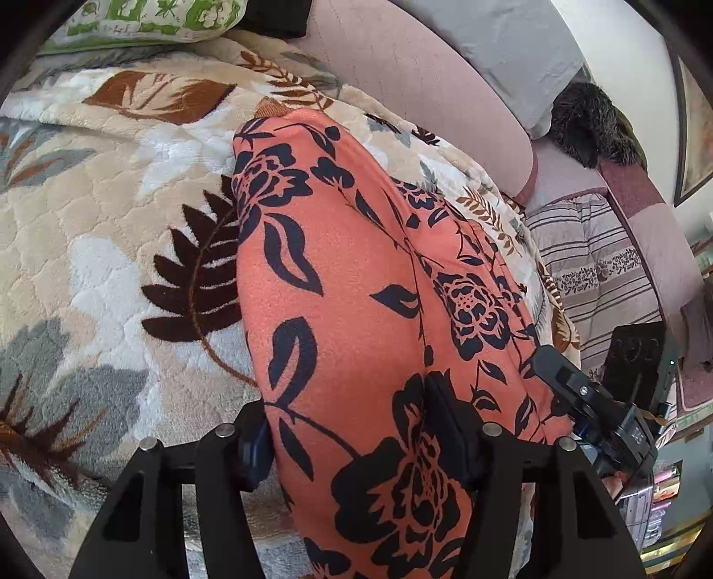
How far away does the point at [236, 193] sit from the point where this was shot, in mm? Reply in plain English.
It's roughly 130 millimetres from the lens.
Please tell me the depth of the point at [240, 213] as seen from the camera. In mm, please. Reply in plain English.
It's about 119 millimetres away.
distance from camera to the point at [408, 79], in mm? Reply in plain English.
315 millimetres, roughly.
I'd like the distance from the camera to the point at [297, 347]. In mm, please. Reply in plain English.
Its depth is about 87 millimetres.
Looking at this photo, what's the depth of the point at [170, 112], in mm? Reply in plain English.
It's roughly 133 millimetres from the lens.
